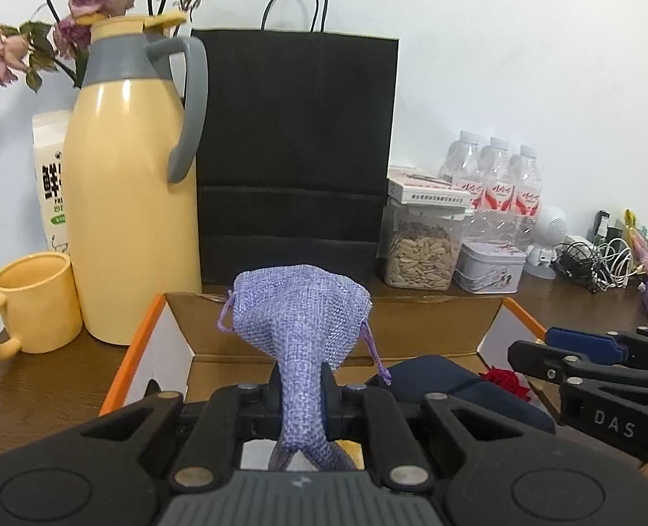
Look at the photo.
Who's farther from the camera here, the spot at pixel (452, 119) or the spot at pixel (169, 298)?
spot at pixel (452, 119)
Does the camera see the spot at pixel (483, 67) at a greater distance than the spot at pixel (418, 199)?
yes
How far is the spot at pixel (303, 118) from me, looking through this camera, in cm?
41
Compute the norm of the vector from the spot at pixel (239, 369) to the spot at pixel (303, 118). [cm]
29
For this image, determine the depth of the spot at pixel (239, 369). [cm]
31
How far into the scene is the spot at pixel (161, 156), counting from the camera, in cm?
28
